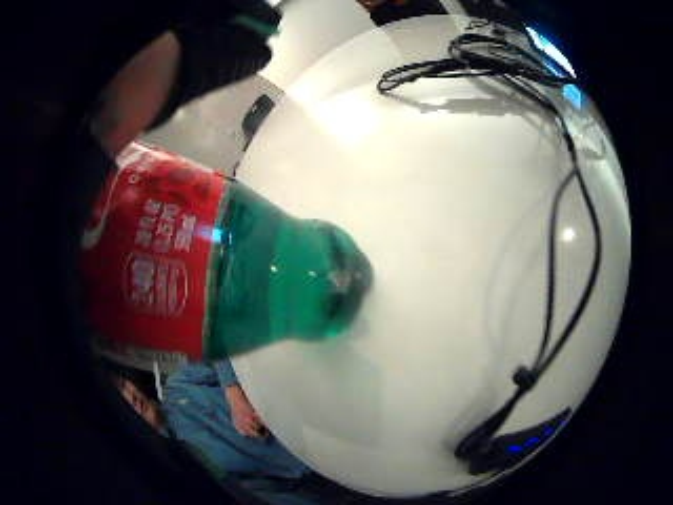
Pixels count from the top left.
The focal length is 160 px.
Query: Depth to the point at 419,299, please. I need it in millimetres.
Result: 89 mm
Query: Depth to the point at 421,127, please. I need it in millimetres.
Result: 115 mm
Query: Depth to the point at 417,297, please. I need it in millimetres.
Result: 90 mm
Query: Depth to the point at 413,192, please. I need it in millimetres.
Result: 110 mm
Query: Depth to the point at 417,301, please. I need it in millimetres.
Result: 89 mm
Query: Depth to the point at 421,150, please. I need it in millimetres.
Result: 112 mm
